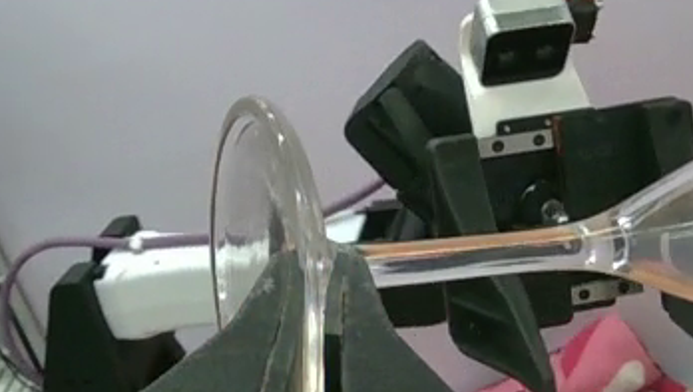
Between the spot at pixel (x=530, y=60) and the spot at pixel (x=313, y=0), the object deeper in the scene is the spot at pixel (x=313, y=0).
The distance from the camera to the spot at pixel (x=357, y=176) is 896 mm.
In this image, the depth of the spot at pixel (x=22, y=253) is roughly 923 mm.
